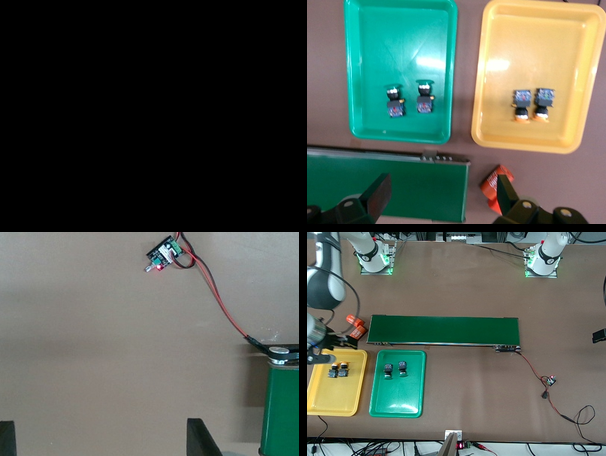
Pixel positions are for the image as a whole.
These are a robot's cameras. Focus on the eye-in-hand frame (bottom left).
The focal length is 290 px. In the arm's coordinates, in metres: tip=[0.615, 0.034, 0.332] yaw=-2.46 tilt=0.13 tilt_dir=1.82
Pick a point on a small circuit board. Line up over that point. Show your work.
Small circuit board: at (166, 253)
Where the gripper would land: (126, 312)
Gap right in the image ≈ 0.066 m
Gap up in the image ≈ 0.097 m
Image right, in the arm's axes = (cos(yaw), sin(yaw)) = (cos(-2.46), sin(-2.46)) = (-0.777, -0.630)
Image up, in the arm's axes = (-sin(yaw), cos(yaw)) = (0.630, -0.777)
Move = gap right · image right + gap up · image up = 0.066 · (-0.777, -0.630) + 0.097 · (0.630, -0.777) = (0.010, -0.117) m
New position = tip + move = (0.615, 0.034) + (0.010, -0.117) = (0.625, -0.083) m
Length of the move = √(0.010² + (-0.117)²) = 0.117 m
Lined up before moving (within 0.02 m)? 0.117 ≥ 0.02, so no
